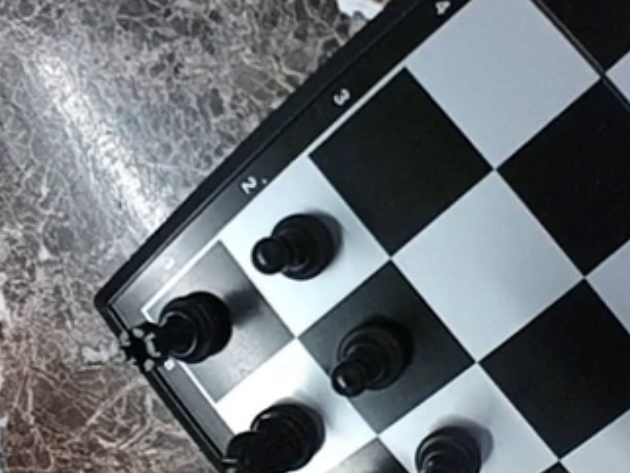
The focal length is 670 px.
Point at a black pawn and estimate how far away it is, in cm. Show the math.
Pixel: (300, 247)
Edge pixels: (294, 215), (294, 278)
Size in pixels = 278 − 215 = 63 px
Actual size ≈ 1.4 cm
Distance = focal length × actual size / size in pixels = 670 × 1.4 / 63 = 14.9 cm
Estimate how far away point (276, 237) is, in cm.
14.1
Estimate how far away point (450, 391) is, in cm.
15.4
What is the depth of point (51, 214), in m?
0.20
